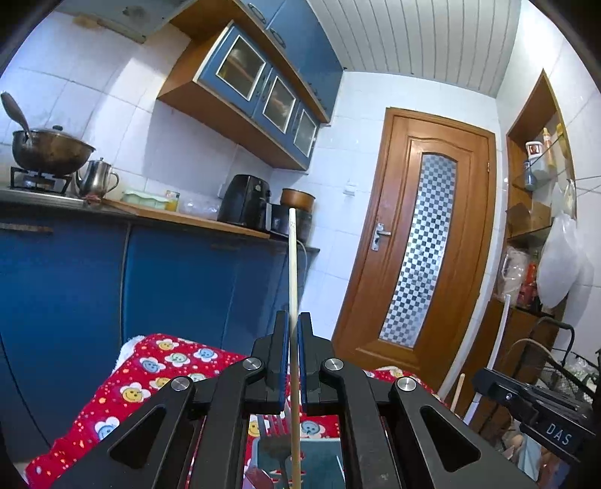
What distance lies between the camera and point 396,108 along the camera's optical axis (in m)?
1.347

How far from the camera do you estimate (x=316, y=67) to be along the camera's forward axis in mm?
1149

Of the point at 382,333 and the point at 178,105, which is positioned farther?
the point at 382,333

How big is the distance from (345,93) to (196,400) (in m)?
2.047

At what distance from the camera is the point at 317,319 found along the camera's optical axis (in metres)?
1.568

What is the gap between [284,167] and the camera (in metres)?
1.669

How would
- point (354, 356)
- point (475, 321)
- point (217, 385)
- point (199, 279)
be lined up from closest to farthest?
1. point (217, 385)
2. point (199, 279)
3. point (475, 321)
4. point (354, 356)

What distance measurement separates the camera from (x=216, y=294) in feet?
2.676

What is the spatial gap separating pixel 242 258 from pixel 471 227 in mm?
1361

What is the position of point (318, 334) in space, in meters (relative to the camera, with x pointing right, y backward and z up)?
(0.160, -1.559, -0.539)

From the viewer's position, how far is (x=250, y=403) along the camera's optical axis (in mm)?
65

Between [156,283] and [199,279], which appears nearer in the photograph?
[156,283]

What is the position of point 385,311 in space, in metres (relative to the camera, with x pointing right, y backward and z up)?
(0.578, -1.380, -0.341)

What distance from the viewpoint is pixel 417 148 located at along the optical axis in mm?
1303

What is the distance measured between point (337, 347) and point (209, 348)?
1.274m

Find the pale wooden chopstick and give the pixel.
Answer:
[293,285]

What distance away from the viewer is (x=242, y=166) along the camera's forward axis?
142.8 centimetres

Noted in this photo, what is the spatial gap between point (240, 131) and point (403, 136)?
1092mm
